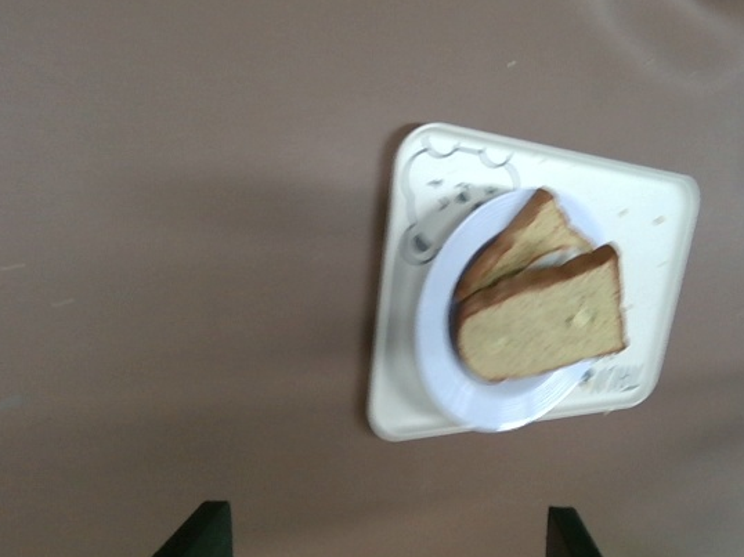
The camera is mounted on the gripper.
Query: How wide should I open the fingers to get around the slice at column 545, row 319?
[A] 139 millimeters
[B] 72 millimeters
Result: A
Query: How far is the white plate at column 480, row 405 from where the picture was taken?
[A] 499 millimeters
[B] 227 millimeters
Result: A
